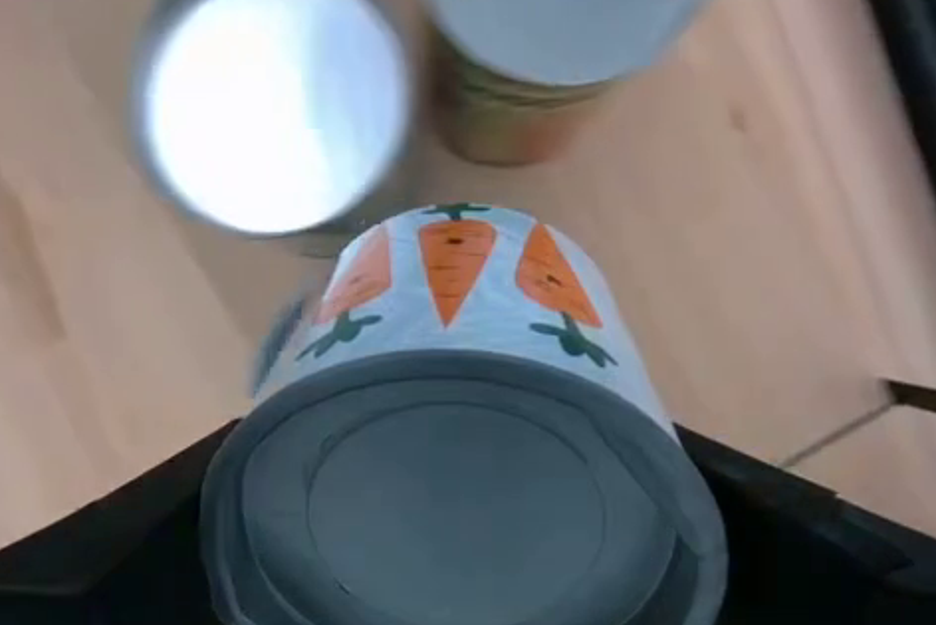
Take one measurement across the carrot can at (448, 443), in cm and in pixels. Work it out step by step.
Actual span ~ 5.1 cm
Edge pixels: (223, 443), (679, 443)
Span in pixels = 679 - 223 = 456 px
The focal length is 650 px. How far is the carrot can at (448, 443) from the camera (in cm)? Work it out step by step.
Distance from the camera = focal length * actual span / span in pixels = 650 * 5.1 / 456 = 7.3 cm
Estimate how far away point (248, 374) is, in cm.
30.3
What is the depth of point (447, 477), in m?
0.079
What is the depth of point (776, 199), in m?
0.284
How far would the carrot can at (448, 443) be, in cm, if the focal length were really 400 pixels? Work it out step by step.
Distance from the camera = focal length * actual span / span in pixels = 400 * 5.1 / 456 = 4.5 cm
